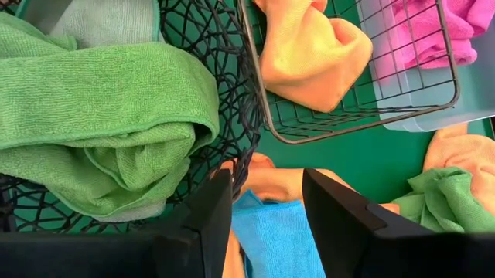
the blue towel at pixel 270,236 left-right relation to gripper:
Right
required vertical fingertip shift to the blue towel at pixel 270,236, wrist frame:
Down: 0.151 m
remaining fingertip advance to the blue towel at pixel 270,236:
0.133 m
